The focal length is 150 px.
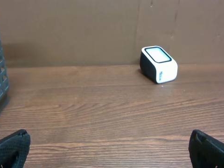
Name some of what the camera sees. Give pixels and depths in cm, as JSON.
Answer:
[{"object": "scanner", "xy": [158, 64], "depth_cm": 48.4}]

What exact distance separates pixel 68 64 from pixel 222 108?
0.54 metres

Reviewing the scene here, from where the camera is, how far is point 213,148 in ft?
0.24

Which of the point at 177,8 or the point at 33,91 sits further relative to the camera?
the point at 177,8

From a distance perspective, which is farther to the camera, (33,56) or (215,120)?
(33,56)

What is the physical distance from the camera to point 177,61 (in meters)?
0.66

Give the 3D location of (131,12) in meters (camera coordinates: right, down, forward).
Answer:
(0.069, -0.258, 0.547)

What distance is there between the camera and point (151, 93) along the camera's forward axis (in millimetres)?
452

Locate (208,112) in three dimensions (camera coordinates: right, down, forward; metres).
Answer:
(0.240, 0.072, 0.382)

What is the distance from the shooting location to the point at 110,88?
47.1 centimetres

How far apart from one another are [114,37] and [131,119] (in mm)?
354

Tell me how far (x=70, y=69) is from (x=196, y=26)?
51.6cm

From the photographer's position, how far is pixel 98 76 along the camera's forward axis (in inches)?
21.22

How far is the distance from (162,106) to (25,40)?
0.54 m

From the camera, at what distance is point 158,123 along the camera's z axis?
34.6cm

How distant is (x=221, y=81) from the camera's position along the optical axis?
0.53 metres

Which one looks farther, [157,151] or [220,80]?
[220,80]

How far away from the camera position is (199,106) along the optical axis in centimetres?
40.2
